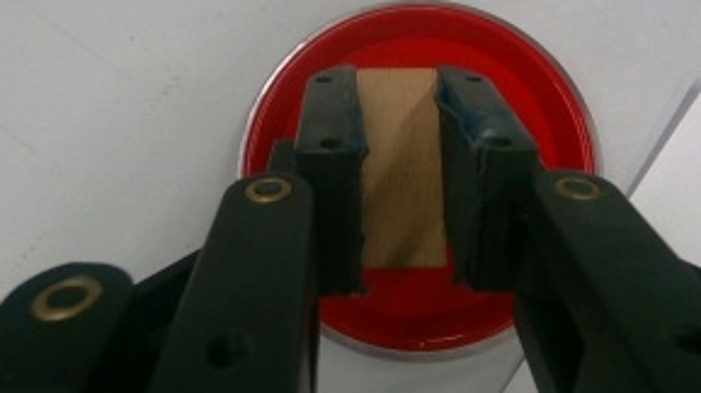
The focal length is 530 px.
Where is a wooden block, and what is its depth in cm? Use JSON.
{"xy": [403, 209], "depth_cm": 9.4}
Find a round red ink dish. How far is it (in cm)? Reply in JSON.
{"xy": [418, 316], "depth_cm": 10.9}
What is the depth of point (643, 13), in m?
0.131
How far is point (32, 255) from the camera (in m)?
0.133
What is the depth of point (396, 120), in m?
0.092
